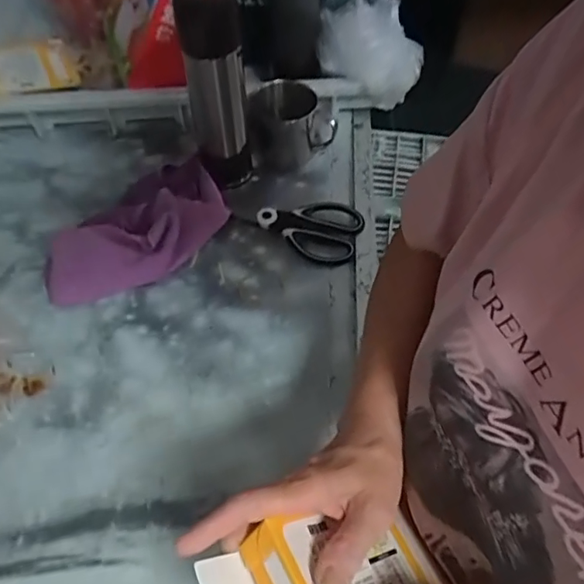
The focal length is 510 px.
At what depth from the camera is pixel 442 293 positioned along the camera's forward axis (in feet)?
1.204

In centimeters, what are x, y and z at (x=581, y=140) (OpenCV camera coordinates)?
(14.2, -7.4, 25.1)

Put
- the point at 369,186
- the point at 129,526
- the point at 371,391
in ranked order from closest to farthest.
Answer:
1. the point at 371,391
2. the point at 129,526
3. the point at 369,186

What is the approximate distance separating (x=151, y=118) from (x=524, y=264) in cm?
63.3

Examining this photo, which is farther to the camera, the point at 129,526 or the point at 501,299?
the point at 129,526

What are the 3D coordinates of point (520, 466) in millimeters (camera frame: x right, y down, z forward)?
(120, 92, 268)

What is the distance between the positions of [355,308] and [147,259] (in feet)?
0.774

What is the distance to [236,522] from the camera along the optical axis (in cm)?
29.6

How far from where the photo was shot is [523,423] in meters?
0.271

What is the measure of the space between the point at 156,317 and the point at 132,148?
295 millimetres

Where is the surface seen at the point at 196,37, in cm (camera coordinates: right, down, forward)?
(-9.7, -25.9, 51.9)

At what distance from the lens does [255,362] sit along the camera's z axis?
0.517 metres

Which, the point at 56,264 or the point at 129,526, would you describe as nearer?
the point at 129,526

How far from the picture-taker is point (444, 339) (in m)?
0.308

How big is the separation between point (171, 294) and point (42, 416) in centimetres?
17.3

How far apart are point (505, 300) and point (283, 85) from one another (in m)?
0.471

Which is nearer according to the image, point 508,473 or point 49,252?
point 508,473

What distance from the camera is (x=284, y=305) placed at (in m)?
0.554

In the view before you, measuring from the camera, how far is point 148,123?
76.7cm

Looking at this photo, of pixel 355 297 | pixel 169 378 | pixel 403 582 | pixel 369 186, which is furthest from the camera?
pixel 369 186

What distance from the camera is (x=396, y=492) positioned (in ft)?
1.071

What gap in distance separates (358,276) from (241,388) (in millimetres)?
181

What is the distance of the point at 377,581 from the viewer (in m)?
0.312
